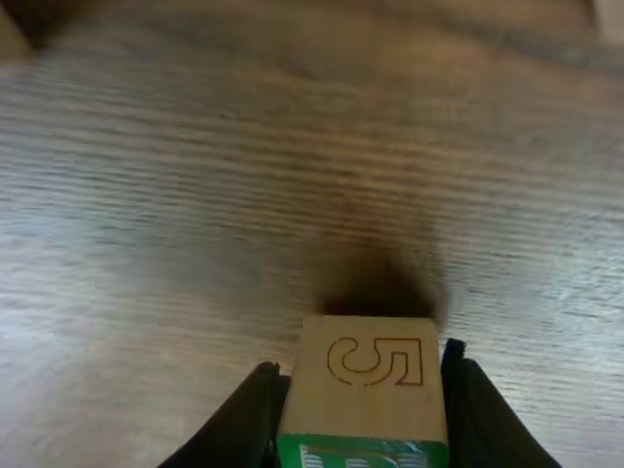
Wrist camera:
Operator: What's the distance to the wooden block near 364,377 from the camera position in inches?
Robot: 3.2 inches, roughly.
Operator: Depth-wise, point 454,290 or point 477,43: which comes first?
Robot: Going with point 477,43.
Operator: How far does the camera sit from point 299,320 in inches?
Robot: That's 4.2 inches.
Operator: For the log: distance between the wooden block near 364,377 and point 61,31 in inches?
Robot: Roughly 3.4 inches in a straight line.
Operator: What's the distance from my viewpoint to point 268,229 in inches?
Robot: 3.8 inches, roughly.
